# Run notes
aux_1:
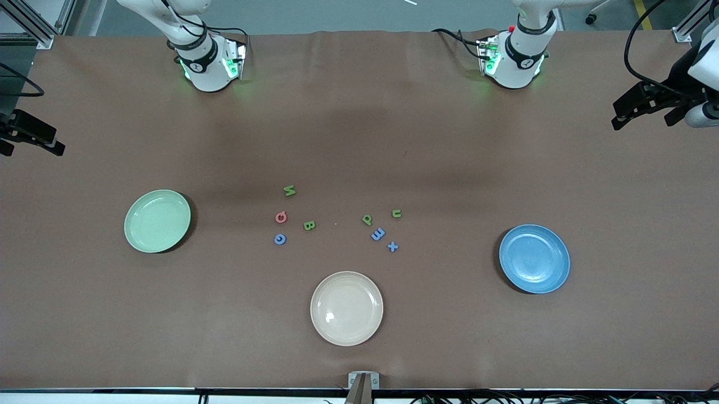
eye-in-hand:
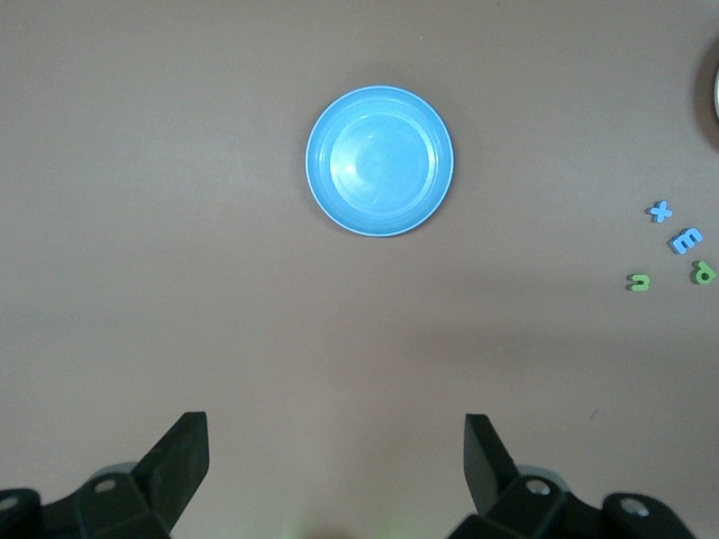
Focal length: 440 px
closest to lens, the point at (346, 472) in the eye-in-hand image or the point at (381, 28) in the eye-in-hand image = the point at (381, 28) in the eye-in-hand image
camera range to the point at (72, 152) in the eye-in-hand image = 24.5in
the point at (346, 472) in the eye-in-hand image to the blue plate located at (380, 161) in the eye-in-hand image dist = 18.8in
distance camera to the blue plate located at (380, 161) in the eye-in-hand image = 23.8in
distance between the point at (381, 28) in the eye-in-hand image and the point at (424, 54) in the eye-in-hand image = 2.7in
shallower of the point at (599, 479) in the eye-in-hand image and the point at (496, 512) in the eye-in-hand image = the point at (496, 512) in the eye-in-hand image
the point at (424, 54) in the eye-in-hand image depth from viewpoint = 23.3in
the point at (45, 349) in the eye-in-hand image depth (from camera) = 26.2in
